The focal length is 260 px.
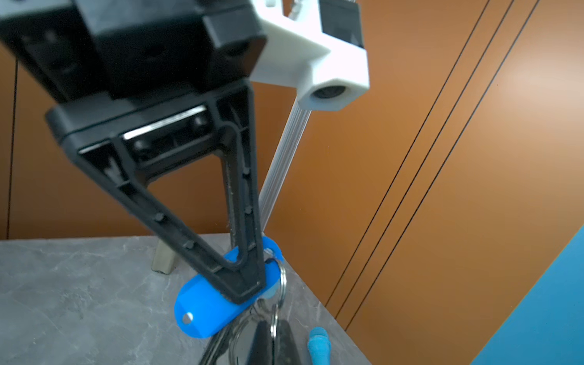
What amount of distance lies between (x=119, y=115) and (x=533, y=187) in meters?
0.587

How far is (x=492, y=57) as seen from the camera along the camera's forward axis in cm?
51.4

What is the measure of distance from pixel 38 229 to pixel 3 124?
0.712 ft

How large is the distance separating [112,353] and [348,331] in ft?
1.671

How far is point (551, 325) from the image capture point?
431mm

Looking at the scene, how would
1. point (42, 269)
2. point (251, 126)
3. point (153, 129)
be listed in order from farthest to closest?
1. point (42, 269)
2. point (251, 126)
3. point (153, 129)

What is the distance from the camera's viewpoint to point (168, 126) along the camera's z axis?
0.288 ft

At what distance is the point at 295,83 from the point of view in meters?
0.147

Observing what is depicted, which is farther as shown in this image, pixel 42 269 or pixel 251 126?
pixel 42 269

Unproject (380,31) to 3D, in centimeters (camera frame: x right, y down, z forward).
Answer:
(21.7, -35.3, 67.5)

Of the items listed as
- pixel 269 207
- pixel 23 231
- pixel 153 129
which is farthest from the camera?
pixel 269 207

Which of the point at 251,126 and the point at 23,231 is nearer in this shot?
the point at 251,126

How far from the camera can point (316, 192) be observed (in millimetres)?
771

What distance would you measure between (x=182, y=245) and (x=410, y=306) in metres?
0.596

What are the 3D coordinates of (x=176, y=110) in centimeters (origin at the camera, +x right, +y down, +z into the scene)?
(-4.0, -2.3, 8.7)

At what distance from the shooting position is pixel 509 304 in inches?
18.32

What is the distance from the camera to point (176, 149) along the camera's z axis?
3.74 inches

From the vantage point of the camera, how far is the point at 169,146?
95 millimetres

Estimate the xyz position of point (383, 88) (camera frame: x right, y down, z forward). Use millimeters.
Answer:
(218, -214, 656)

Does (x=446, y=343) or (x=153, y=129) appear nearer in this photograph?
(x=153, y=129)

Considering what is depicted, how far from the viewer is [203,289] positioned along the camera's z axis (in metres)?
0.103

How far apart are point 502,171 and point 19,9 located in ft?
1.995

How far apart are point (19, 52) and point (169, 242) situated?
0.065 meters
